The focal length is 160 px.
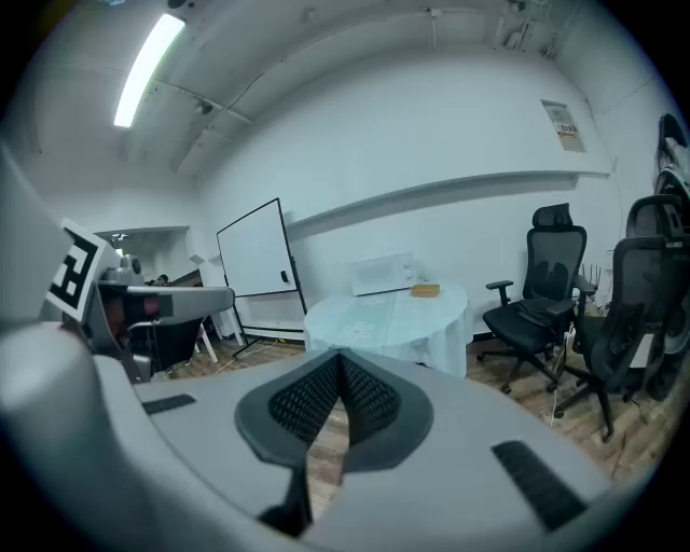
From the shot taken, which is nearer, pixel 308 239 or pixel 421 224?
pixel 421 224

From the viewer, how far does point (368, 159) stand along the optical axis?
1192 mm

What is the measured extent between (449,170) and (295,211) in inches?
54.85

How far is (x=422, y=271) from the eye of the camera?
53.30 inches

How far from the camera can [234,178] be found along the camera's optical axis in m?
1.773

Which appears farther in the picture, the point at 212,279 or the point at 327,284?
the point at 212,279

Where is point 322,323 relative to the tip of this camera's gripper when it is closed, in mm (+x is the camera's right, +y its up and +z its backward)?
(-112, -224, -740)

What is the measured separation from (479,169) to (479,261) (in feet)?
2.444

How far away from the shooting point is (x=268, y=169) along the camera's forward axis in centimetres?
155.6

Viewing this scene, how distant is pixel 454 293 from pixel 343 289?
105.9cm

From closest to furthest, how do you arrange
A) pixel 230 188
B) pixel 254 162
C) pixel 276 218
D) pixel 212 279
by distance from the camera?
pixel 276 218, pixel 254 162, pixel 230 188, pixel 212 279

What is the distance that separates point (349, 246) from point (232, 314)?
2137mm

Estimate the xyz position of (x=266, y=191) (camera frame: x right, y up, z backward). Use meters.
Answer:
(-0.877, 0.911, -1.613)

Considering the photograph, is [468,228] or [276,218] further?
[276,218]

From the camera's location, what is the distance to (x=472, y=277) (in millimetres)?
1203

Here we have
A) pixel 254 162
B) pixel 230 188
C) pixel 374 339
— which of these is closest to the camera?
pixel 374 339

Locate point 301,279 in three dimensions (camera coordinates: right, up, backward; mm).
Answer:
(-501, -83, -1825)

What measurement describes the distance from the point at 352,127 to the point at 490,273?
5.814ft

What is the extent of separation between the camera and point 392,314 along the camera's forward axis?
0.775 meters

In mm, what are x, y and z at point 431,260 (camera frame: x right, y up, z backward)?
(751, 105, -1309)

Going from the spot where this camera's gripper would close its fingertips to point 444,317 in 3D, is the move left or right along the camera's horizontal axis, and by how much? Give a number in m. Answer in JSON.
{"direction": "right", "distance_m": 0.426}

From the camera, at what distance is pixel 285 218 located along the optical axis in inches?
62.23

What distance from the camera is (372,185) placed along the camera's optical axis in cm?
122.8

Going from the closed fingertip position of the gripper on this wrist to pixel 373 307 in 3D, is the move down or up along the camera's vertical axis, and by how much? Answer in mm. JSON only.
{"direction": "down", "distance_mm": 149}

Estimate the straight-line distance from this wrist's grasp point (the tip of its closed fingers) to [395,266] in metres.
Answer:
1.025

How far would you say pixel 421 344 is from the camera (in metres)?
0.526

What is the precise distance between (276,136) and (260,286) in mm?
1720
